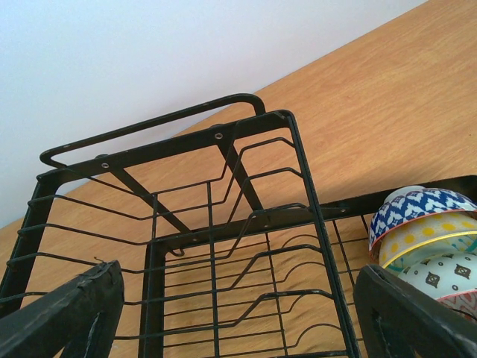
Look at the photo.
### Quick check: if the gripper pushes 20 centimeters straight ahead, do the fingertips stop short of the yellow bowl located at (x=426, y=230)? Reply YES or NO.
NO

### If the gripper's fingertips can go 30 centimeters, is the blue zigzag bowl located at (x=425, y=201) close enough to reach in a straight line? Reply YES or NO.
YES

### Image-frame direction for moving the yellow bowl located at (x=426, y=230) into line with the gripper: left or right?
left

